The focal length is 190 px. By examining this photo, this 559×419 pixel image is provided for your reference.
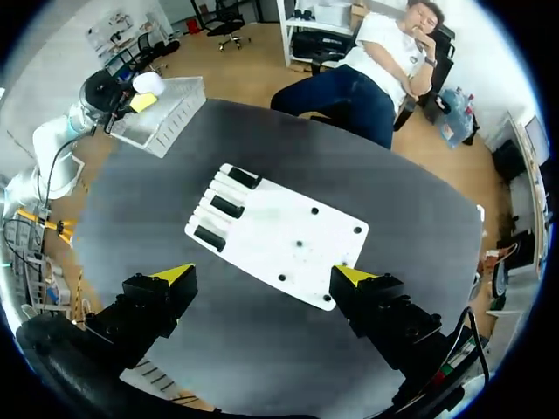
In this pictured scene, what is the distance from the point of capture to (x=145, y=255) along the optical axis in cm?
32.5

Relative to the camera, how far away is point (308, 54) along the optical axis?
4.366 ft

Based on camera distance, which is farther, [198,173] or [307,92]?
[307,92]

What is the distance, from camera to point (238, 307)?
274mm

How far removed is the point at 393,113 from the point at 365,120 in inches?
7.98

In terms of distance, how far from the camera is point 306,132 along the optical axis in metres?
0.368

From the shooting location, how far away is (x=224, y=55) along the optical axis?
185.3 centimetres

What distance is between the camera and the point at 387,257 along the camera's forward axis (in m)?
0.266

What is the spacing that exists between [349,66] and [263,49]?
1.809 m

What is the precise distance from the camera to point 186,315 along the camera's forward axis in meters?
0.277

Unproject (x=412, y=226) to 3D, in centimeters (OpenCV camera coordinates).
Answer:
(27.4, 4.4, 27.4)

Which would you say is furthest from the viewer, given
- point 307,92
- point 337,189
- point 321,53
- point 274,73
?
point 274,73

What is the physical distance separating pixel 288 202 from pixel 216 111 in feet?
1.043

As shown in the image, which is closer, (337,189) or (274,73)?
(337,189)

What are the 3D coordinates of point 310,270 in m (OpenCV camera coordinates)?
(0.065, 0.106, 0.275)

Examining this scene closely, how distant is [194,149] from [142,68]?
303.8 cm

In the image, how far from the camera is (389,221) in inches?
11.25

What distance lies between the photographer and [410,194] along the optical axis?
0.964 feet

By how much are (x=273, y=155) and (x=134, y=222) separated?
0.359 meters

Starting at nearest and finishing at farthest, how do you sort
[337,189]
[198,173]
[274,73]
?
[337,189] → [198,173] → [274,73]

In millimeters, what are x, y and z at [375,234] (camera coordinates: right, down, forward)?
(185, 54, 283)

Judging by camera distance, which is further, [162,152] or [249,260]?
[162,152]

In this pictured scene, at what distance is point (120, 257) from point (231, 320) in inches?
12.35
